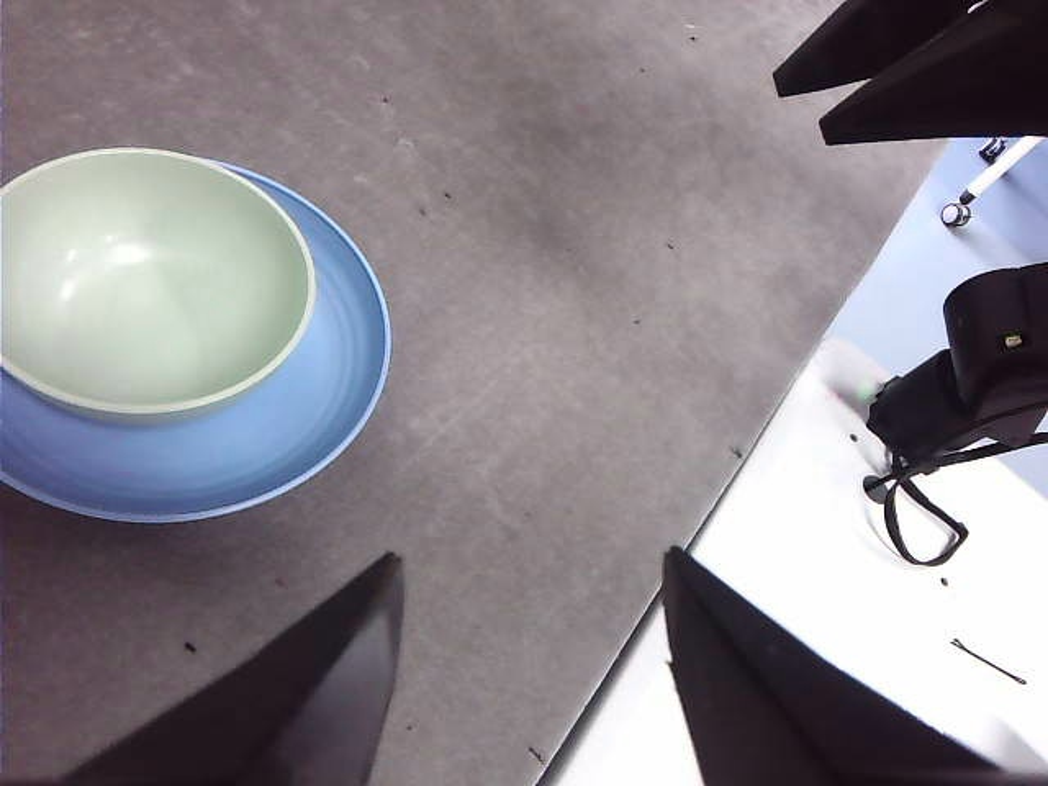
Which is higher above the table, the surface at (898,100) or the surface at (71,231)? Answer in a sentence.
It's the surface at (898,100).
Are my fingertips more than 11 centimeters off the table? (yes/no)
Yes.
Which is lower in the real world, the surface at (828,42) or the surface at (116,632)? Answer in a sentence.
The surface at (116,632) is lower.
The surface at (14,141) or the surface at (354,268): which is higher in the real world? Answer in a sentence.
It's the surface at (354,268).
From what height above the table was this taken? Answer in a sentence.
It's 35.4 centimeters up.
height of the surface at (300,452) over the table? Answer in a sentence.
It's 4.4 centimeters up.
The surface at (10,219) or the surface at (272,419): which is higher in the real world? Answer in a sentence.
The surface at (10,219) is higher.
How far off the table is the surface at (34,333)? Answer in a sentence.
It's 4.3 centimeters up.
